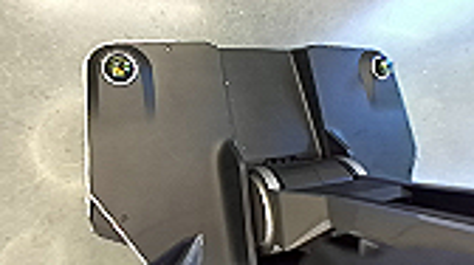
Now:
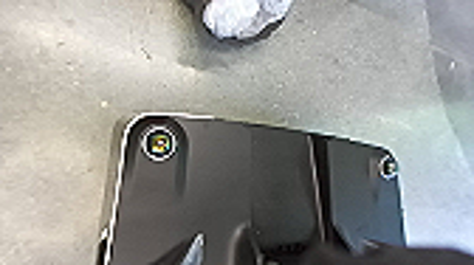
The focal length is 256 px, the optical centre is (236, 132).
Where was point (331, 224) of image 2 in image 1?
[325, 131]
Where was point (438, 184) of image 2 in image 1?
[460, 101]
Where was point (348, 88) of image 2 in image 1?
[338, 13]
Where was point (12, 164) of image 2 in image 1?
[10, 139]
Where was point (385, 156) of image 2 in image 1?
[375, 56]
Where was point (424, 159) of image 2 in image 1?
[439, 76]
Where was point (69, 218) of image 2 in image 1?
[73, 182]
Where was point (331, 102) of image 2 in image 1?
[321, 31]
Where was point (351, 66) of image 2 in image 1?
out of view
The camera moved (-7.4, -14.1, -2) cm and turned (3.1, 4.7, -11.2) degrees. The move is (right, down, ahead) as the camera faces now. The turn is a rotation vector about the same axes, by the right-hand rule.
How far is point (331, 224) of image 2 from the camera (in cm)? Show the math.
In image 1: (325, 131)
Lens distortion: small
With the camera's turn undone = (325, 131) rotated by (-3.1, -4.7, 11.2) degrees = (300, 160)
Shift in y = 160 − 224 = -64 px
Pixels from centre = 160 − 132 = 28 px
Depth = (focal length × move down − pixels from centre × move ahead) / shift = (256 × (-14.1) − 28 × (-2)) / (-64) = (-3609.6 − (-56)) / (-64) = -3553.6 / (-64) = 55.5 cm
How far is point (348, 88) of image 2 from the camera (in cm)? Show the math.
In image 1: (338, 13)
Lens distortion: small
With the camera's turn undone = (338, 13) rotated by (-3.1, -4.7, 11.2) degrees = (331, 52)
Shift in y = 52 − 88 = -36 px
Pixels from centre = 52 − 132 = -80 px
Depth = (focal length × move down − pixels from centre × move ahead) / shift = (256 × (-14.1) − (-80) × (-2)) / (-36) = (-3609.6 − 160) / (-36) = -3769.6 / (-36) = 104.7 cm
